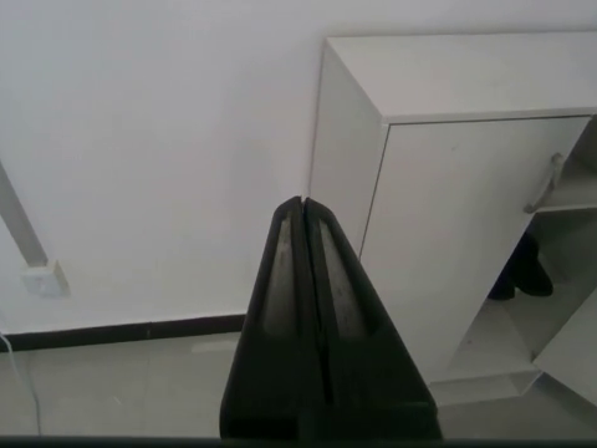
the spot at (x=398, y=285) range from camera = 58.9 centimeters
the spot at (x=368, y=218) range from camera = 48.3 centimeters
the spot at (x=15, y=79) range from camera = 56.4 centimeters
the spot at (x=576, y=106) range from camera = 45.2 centimeters
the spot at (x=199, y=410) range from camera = 90.8 centimeters
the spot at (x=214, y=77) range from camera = 62.0 centimeters
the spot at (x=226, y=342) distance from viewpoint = 100.8 centimeters
